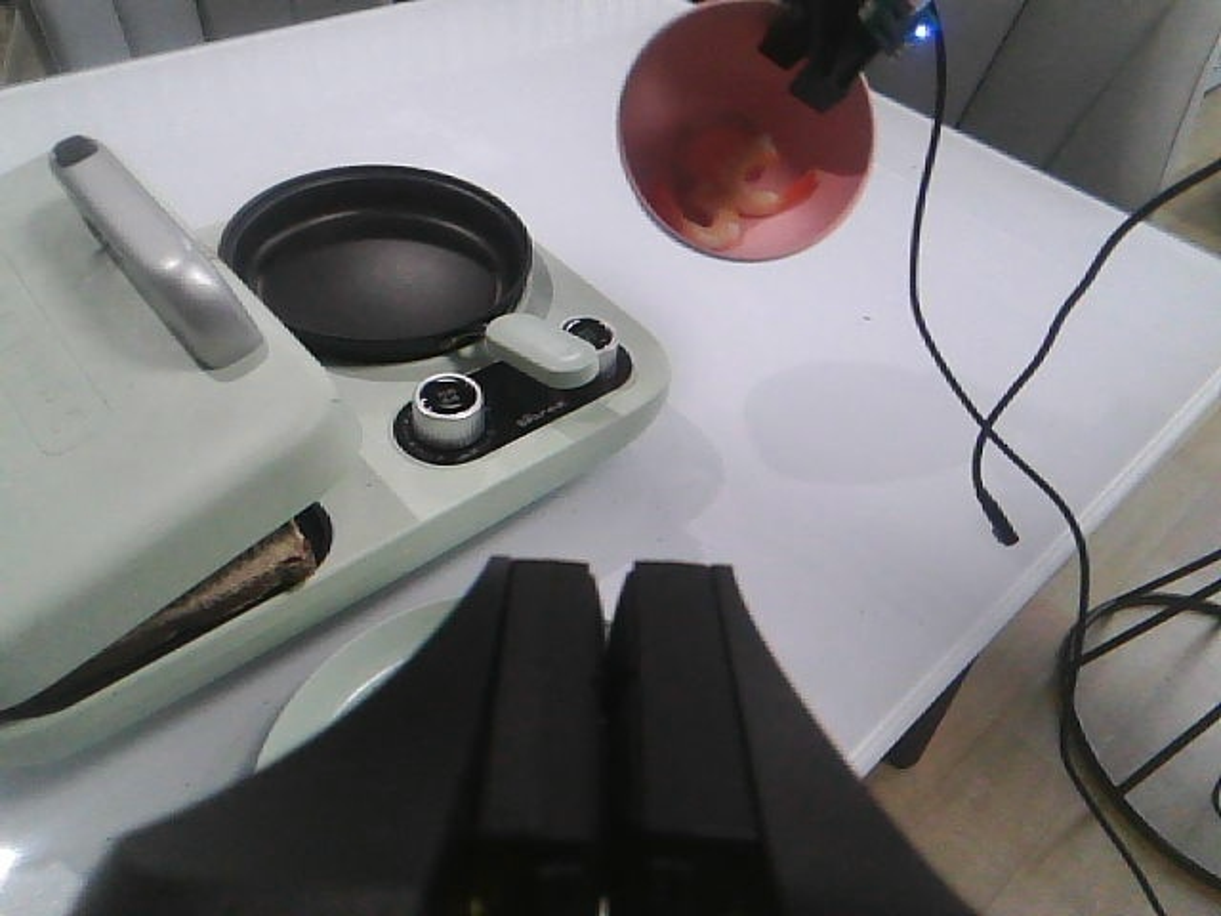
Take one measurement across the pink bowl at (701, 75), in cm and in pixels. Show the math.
Physical size ≈ 12.6 cm
Edges: (645, 49), (839, 222)
Size in pixels = √((839 - 645)² + (222 - 49)²) = 260 px
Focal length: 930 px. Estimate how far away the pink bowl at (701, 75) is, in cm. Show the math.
Depth = focal length · physical size / size in pixels = 930 · 12.6 / 260 = 45.1 cm
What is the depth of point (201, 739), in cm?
38.5
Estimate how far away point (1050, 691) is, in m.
1.397
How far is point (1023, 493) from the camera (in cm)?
54.6
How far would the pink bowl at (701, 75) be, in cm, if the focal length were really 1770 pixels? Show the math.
Depth = focal length · physical size / size in pixels = 1770 · 12.6 / 260 = 85.8 cm
